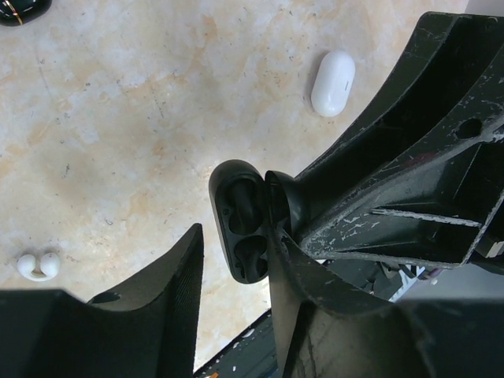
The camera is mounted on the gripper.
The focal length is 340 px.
side offset from the jaws to the white earbud located at [50, 263]: 13.7 centimeters to the left
forward gap from fingertips along the tool axis to the white earbud located at [50, 263]: 3.7 centimeters
